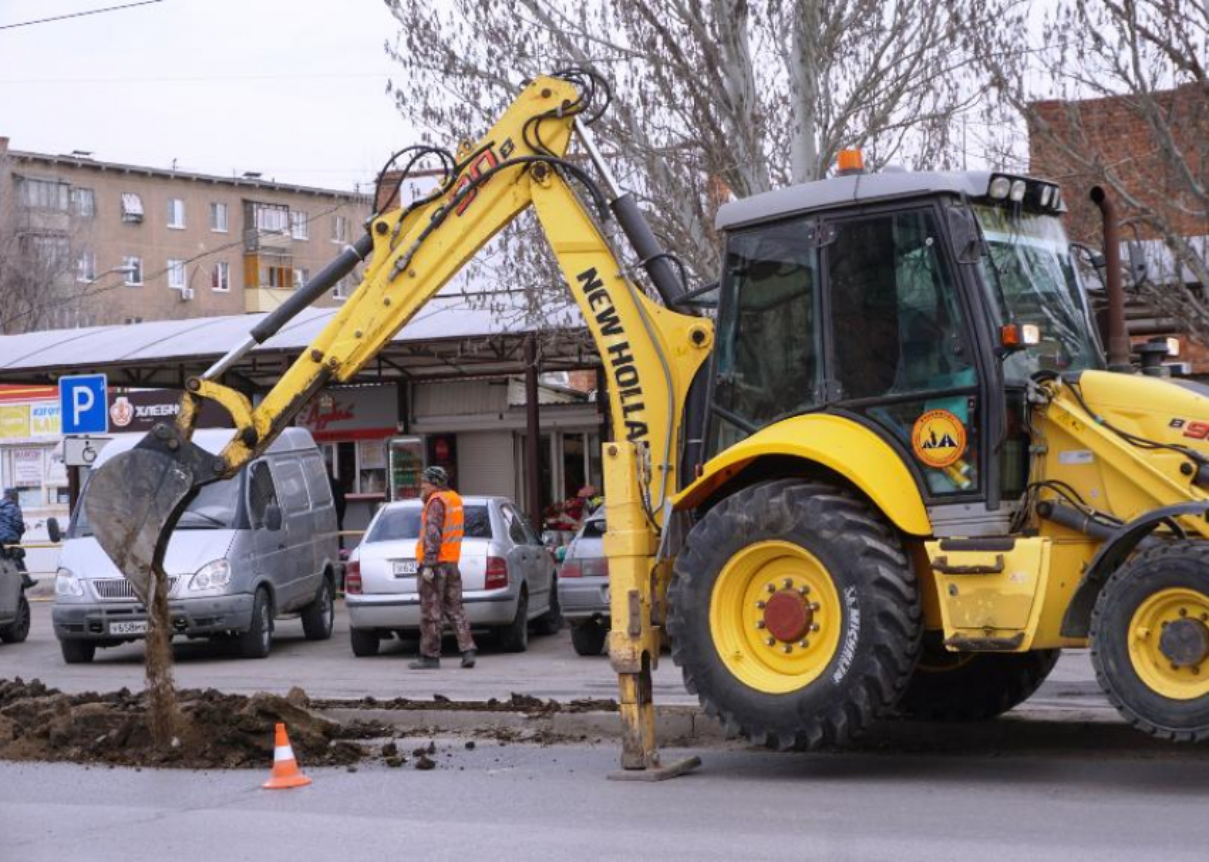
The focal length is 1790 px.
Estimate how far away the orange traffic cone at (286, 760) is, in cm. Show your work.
Opposite edges: (282, 721), (282, 789)
True span ≈ 38.3 cm
Apparent span = 789 − 721 = 68 px
Depth = focal length × true span / apparent span = 1790 × 38.3 / 68 = 1008.2 cm
